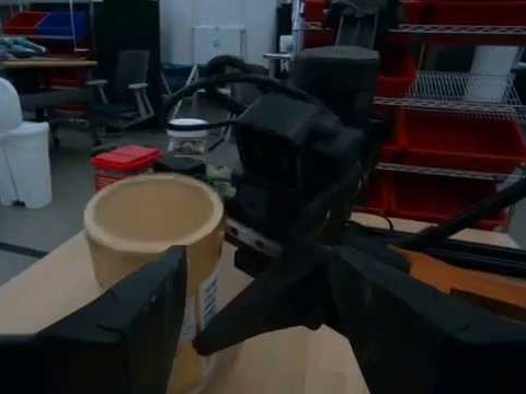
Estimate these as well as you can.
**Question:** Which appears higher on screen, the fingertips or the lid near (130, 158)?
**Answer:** The lid near (130, 158) is higher in the frame.

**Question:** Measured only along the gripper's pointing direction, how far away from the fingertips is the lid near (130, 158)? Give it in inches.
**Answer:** Roughly 9.3 inches ahead of the tips.

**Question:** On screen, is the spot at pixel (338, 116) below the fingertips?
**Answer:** No.

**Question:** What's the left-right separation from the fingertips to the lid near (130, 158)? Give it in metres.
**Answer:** Approximately 0.105 metres to the left.

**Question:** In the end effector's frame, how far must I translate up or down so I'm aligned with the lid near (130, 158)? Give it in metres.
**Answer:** Shift 0.023 metres down.

